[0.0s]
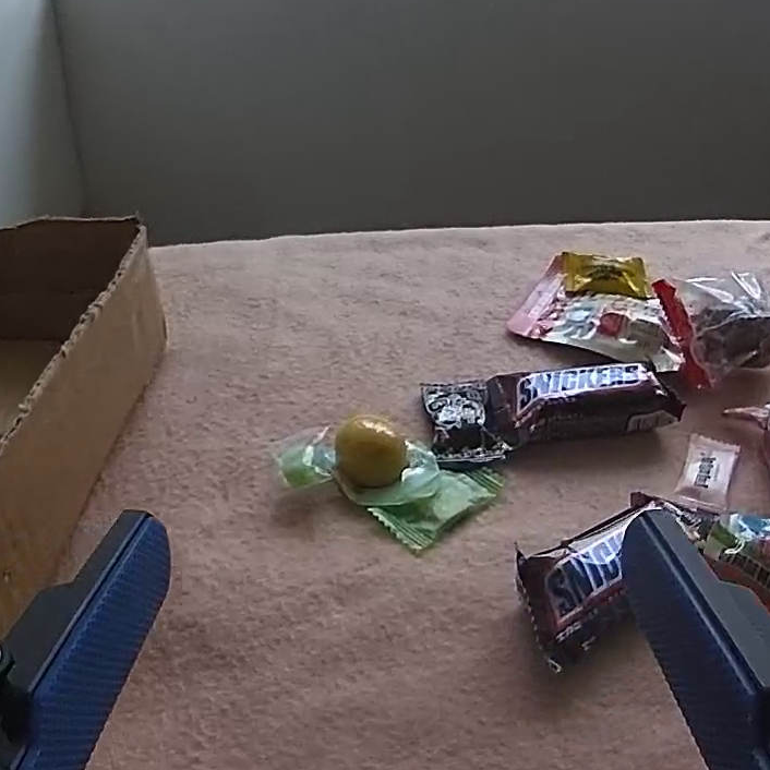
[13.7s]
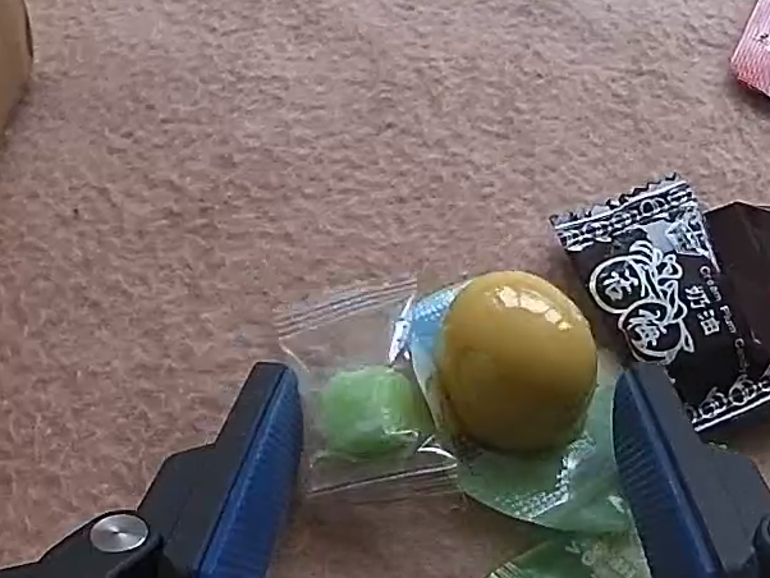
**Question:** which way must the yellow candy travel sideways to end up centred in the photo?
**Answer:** Left.

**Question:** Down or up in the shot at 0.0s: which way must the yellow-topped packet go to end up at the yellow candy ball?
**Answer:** Down.

